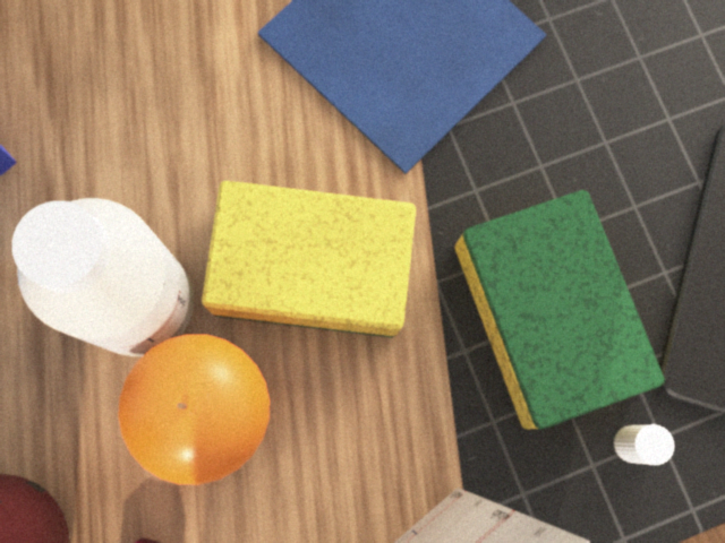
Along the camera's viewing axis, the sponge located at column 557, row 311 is 40.1 centimetres out.
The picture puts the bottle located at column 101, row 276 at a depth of 30.9 centimetres.
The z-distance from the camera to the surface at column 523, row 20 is 45.5 centimetres.
